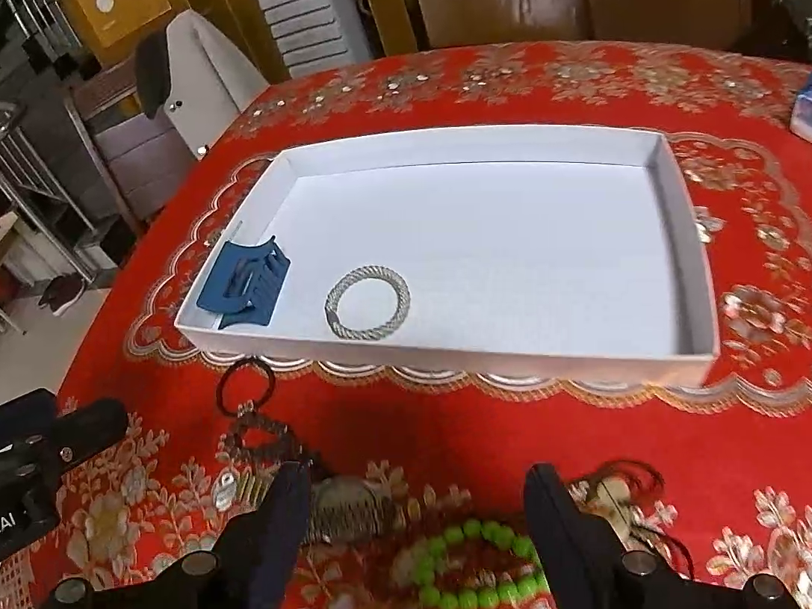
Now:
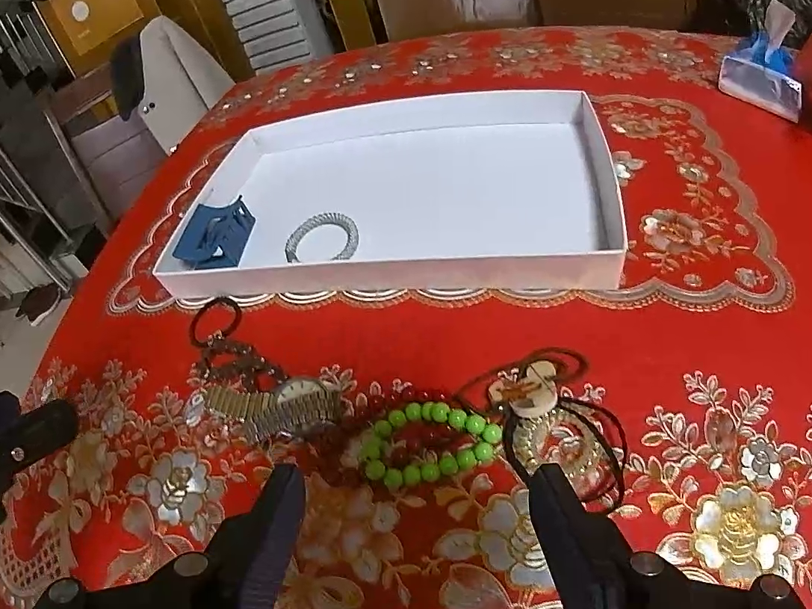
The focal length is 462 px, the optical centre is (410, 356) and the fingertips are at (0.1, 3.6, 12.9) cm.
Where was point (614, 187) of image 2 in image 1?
[701, 268]
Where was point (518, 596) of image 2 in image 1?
out of view
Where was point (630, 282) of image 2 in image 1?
[710, 380]
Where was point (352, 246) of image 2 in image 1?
[402, 312]
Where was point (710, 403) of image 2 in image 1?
[776, 524]
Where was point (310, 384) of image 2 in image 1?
[357, 489]
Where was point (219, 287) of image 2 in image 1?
[249, 347]
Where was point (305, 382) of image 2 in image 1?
[352, 485]
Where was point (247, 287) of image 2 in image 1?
[281, 353]
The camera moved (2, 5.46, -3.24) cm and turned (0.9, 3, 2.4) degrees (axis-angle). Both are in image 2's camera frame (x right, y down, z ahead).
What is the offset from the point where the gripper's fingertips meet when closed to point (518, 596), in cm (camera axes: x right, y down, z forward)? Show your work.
Match in image 1: out of view, so can't triangulate
Estimated depth: about 18.2 cm
Right of the camera: about 4.8 cm
Down from the camera: about 10.7 cm
From the fingertips = (right, down, depth) - fingertips = (4.8, 10.7, 18.2) - (0.1, 3.6, 12.9) = (4.7, 7.1, 5.3) cm
Between the fingers? no
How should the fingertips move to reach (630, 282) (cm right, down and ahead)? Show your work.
Match in image 1: (710, 380)
Lens distortion: too large to triangulate
Estimated depth: about 25.8 cm
Right of the camera: about 13.5 cm
Down from the camera: about -4.5 cm
From the fingertips = (right, down, depth) - fingertips = (13.5, -4.5, 25.8) - (0.1, 3.6, 12.9) = (13.4, -8.1, 12.9) cm
Between the fingers? no
